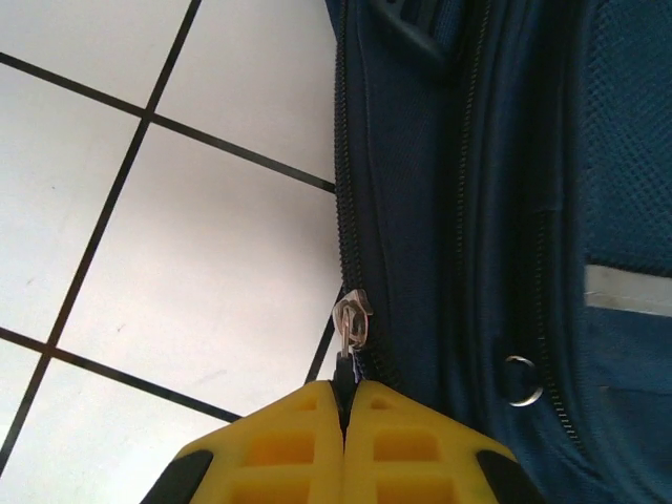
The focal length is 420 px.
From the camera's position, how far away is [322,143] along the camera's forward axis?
0.17m

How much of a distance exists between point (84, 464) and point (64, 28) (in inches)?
6.84

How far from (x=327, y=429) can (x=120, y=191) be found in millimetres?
139

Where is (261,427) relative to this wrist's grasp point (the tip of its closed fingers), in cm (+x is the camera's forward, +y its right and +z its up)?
(-2.2, -1.4, 0.4)

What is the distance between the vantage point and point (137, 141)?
167 mm

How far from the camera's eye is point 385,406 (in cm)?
7.9

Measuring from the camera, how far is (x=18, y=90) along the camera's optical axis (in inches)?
6.47

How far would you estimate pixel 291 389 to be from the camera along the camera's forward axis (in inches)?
6.55

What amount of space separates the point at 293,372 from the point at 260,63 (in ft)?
0.42

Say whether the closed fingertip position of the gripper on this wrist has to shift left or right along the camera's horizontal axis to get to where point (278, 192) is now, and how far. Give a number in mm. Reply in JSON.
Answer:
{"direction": "left", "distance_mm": 24}

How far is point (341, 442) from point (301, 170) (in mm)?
123

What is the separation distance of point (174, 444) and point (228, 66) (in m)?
0.15

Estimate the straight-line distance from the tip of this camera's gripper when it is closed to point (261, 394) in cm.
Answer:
8.1

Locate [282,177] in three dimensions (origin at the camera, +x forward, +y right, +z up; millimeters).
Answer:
(169, -21, 31)

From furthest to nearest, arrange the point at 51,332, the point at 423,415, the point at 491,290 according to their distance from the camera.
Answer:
the point at 51,332, the point at 491,290, the point at 423,415

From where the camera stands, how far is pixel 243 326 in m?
0.17

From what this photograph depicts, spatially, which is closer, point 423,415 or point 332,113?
point 423,415

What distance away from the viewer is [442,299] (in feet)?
0.42

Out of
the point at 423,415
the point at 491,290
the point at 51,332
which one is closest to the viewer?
the point at 423,415

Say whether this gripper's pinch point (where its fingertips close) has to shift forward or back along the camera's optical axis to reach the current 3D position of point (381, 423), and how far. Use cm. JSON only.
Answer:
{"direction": "back", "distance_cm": 2.1}

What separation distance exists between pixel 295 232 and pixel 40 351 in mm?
110

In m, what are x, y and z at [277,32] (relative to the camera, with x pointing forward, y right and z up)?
(0.171, -0.023, 0.092)

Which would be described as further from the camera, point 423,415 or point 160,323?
point 160,323

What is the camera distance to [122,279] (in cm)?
16.4

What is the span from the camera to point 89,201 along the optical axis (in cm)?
16.4

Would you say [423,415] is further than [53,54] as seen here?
No

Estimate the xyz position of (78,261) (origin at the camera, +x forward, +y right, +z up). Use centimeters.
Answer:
(16.3, -10.1, -0.3)
